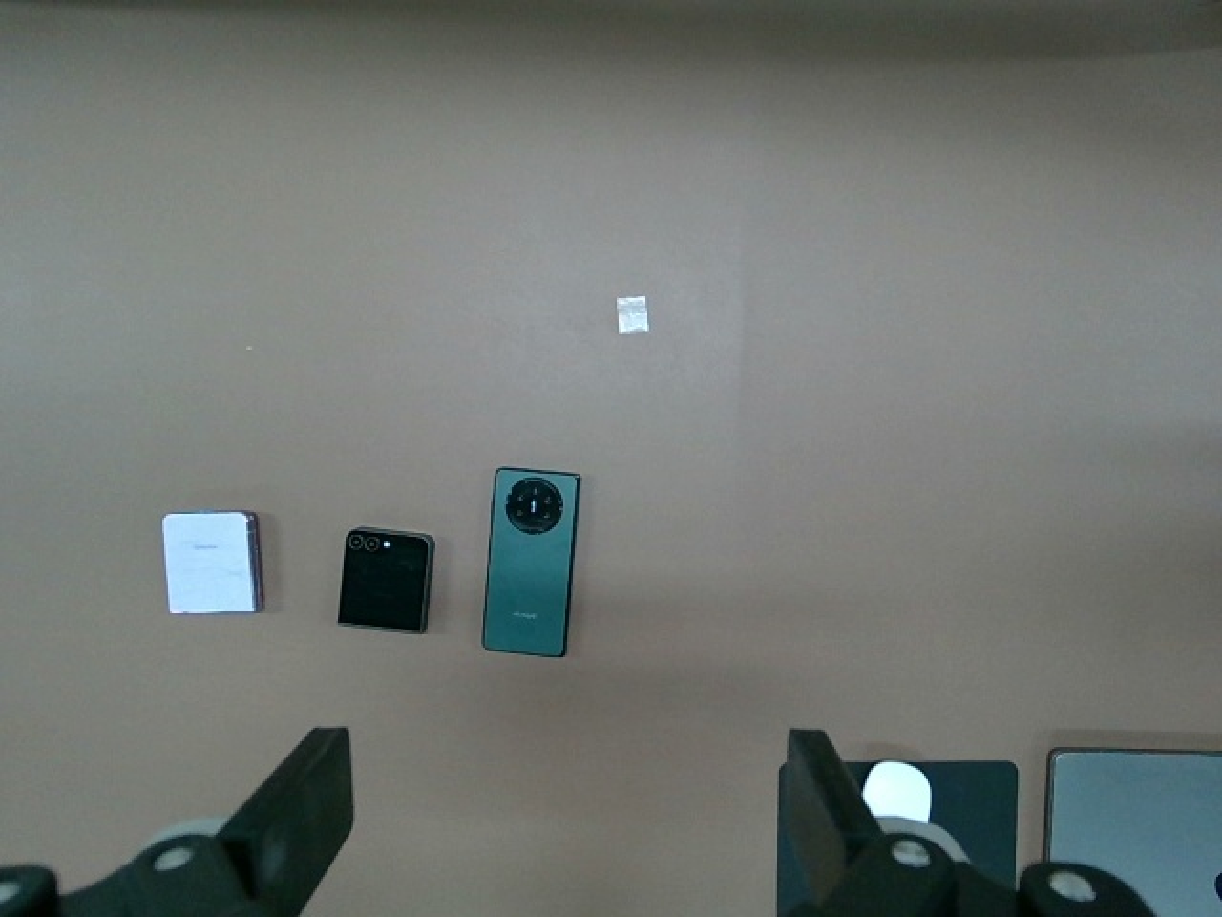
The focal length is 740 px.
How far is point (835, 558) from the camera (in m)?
0.626
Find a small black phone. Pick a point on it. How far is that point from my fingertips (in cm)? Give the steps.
Where the fingertips would meet: at (570, 746), depth ≈ 16.4 cm
Small black phone: at (388, 564), depth ≈ 61.7 cm
Ahead = object depth - fingertip depth = 61.7 - 16.4 = 45.3 cm
Right of the fingertips ≈ -18.0 cm
Down from the fingertips ≈ 1.9 cm
Straight-line distance = √(ahead² + right² + down²) = √(45.3² + (-18.0)² + 1.9²) = 48.8 cm
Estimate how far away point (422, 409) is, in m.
0.625
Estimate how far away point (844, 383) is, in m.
0.617
